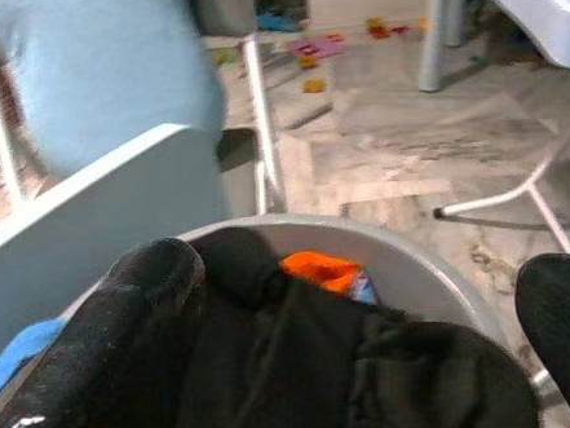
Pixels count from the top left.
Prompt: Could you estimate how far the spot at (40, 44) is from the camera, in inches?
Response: approx. 30.8 in

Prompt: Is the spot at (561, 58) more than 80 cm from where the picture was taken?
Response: no

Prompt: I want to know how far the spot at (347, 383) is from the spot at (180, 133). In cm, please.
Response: approx. 31.4 cm

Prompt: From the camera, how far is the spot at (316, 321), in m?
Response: approx. 0.293 m

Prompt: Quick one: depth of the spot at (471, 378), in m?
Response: approx. 0.260 m

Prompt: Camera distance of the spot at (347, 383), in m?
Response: approx. 0.265 m

